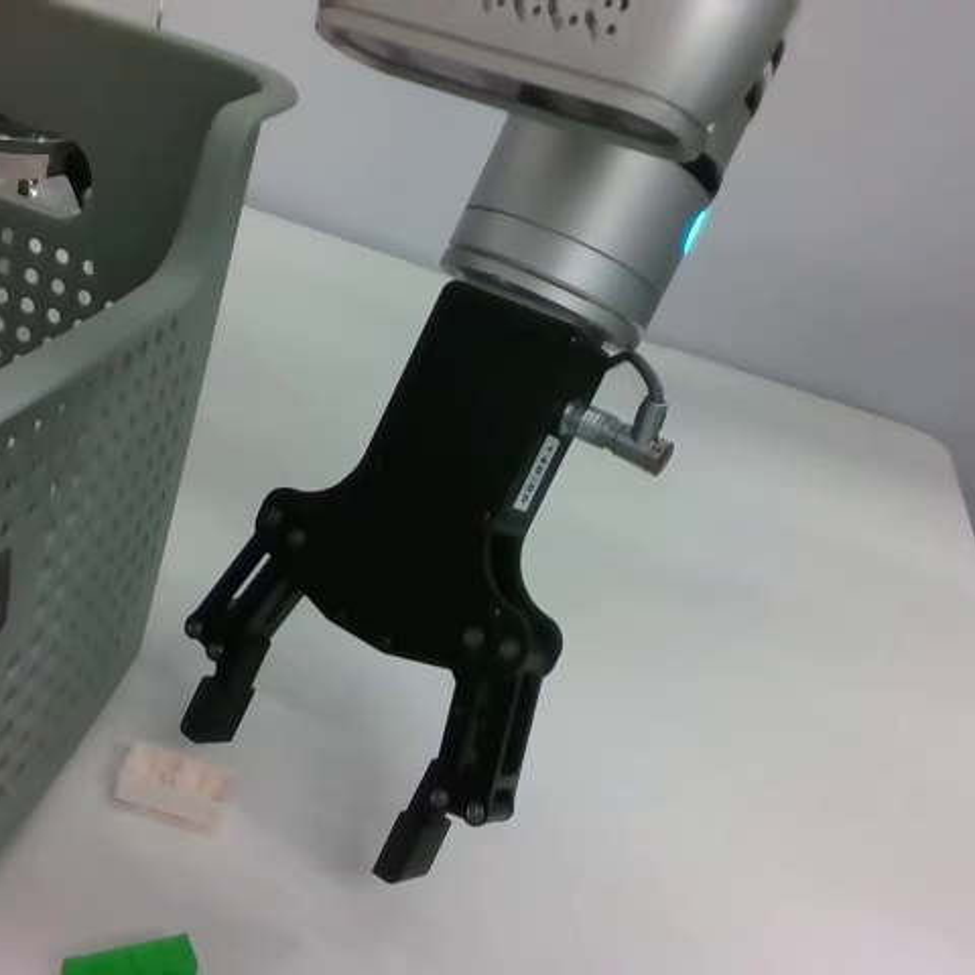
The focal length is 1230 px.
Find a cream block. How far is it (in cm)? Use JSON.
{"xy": [173, 785], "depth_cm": 35.2}
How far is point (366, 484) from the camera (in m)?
0.313
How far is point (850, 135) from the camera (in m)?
0.750
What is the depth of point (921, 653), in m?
0.544
